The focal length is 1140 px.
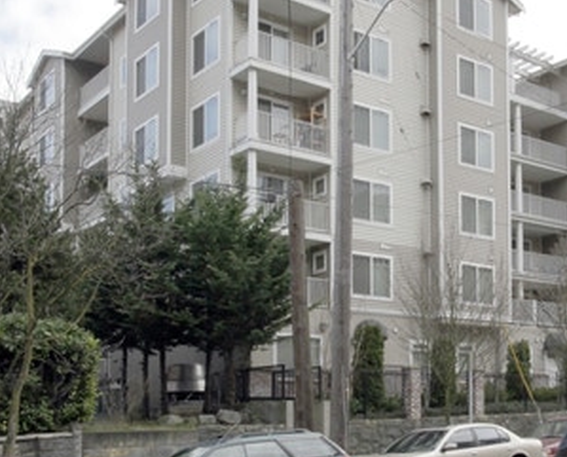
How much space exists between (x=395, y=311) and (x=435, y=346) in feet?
18.0

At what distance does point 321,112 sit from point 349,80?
15.6m

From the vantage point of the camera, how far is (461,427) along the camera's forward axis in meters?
20.7

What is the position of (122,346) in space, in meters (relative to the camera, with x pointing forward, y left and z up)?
(32.20, 4.41, -3.20)

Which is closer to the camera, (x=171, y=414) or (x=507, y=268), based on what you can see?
(x=171, y=414)

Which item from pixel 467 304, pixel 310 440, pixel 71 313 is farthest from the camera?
pixel 467 304

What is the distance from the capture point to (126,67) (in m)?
41.2

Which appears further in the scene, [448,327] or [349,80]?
[448,327]

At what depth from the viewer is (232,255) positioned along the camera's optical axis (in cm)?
2885

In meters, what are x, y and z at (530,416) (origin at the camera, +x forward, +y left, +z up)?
(33.62, -7.24, -5.50)

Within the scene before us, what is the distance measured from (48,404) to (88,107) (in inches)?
861

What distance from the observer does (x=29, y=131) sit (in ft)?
65.4

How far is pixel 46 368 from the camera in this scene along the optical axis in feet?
80.7

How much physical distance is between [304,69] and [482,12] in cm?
886

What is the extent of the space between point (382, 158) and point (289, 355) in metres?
7.19

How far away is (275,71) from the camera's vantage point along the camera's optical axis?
34.9 meters

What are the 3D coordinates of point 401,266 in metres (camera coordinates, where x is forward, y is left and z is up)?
(37.32, -3.85, -1.24)

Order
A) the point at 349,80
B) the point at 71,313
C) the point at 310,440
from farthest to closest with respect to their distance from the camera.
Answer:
the point at 71,313 → the point at 349,80 → the point at 310,440

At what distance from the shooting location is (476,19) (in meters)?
41.2

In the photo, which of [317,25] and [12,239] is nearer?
[12,239]

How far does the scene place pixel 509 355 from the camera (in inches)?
1446

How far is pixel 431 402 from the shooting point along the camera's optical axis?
106 ft

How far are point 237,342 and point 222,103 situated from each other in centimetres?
864
